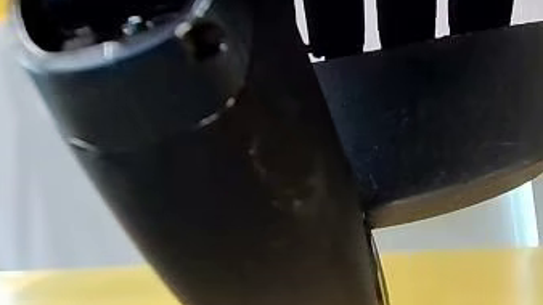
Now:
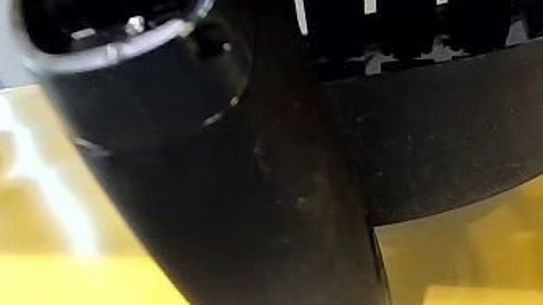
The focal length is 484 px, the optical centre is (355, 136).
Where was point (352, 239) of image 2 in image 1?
on the gripper
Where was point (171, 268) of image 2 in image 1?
on the gripper
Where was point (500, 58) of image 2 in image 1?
on the gripper
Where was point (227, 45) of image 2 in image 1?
on the gripper
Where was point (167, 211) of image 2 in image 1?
on the gripper
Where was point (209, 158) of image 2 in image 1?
on the gripper
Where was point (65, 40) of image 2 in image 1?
on the gripper
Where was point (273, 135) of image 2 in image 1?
on the gripper
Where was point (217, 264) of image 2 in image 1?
on the gripper
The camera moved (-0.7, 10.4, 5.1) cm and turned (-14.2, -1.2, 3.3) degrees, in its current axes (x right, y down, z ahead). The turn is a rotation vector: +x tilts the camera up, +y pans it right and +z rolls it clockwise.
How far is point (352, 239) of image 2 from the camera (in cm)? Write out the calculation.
In image 1: it moves with the camera, so can't triangulate
Depth by eye: about 6.4 cm
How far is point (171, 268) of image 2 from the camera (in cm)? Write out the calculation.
In image 1: it moves with the camera, so can't triangulate
Depth by eye: about 5.9 cm
